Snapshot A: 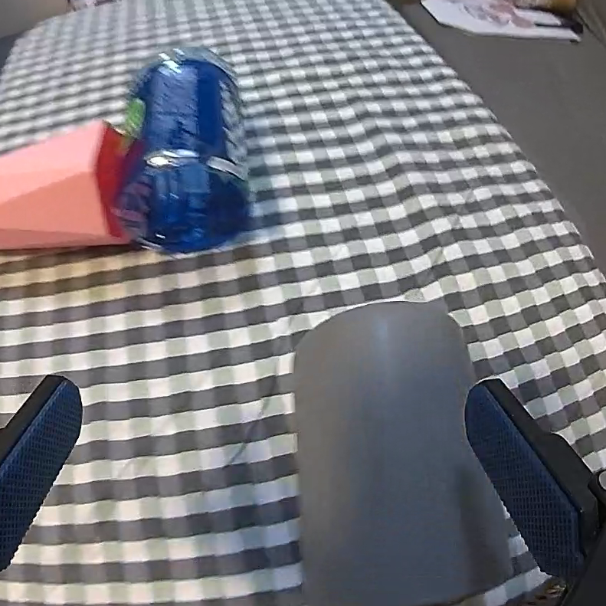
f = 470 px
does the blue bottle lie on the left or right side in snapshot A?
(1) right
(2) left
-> 2
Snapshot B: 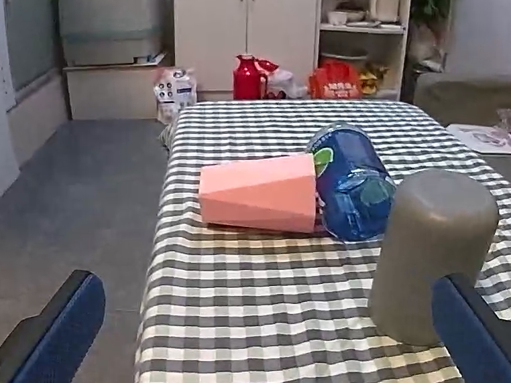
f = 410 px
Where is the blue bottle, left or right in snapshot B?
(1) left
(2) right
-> 2
